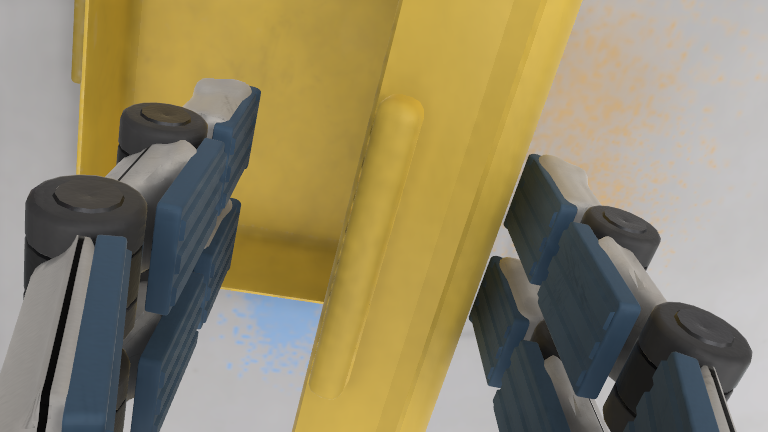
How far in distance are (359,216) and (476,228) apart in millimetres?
24

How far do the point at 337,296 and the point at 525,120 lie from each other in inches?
2.00

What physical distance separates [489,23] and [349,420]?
9.5 centimetres

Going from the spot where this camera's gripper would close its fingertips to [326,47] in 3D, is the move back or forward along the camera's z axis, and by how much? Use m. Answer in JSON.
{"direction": "forward", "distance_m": 0.144}

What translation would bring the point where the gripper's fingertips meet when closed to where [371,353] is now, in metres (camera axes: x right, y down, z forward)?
(0.000, 0.023, 0.003)

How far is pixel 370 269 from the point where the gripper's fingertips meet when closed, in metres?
0.013

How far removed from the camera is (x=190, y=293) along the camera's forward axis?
12.6 cm

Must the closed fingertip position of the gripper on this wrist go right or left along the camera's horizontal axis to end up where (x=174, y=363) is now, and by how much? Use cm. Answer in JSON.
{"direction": "left", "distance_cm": 3.4}

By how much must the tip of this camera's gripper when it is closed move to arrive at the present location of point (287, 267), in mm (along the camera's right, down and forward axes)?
(-42, 16, 169)

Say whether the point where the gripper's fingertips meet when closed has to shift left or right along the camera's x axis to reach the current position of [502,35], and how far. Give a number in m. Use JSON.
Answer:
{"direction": "right", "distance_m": 0.023}

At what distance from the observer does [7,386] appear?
6.8 cm

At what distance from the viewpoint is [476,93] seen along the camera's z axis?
0.124 m

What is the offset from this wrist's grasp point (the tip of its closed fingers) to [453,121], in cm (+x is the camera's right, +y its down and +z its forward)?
(1.5, -2.5, -2.2)

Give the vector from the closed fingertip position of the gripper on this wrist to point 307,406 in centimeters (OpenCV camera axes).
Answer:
(-1.6, 3.7, 1.2)

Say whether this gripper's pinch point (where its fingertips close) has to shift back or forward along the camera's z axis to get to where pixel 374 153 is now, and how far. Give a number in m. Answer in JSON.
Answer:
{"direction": "back", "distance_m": 0.023}

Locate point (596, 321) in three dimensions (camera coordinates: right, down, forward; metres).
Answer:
(0.034, 0.017, 0.111)

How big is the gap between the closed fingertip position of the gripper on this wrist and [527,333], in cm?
3.8

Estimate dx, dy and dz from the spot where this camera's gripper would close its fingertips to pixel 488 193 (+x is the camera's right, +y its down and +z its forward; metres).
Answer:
(0.023, -0.012, -0.015)

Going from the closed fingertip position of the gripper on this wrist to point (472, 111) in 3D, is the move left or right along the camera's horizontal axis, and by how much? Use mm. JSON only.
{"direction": "right", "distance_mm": 18}

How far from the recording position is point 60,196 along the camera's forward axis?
88 mm
